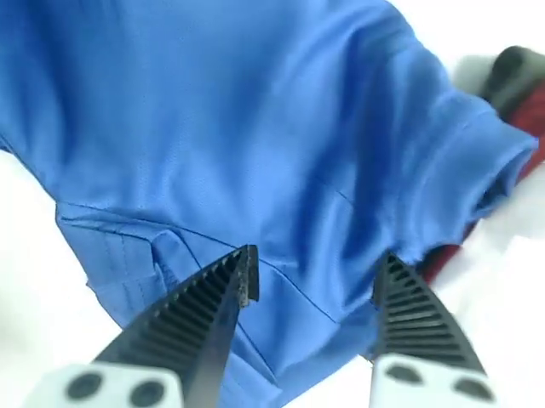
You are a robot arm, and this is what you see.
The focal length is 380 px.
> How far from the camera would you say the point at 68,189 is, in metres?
Its depth is about 0.150m.
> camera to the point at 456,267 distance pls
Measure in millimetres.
That's 158mm.
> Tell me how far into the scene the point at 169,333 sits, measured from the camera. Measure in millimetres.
Estimated at 90mm.
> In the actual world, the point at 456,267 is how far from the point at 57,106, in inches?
Straight line: 6.7in.
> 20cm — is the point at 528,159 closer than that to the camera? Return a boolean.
True
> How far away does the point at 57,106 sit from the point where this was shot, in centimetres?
About 14.8cm from the camera.
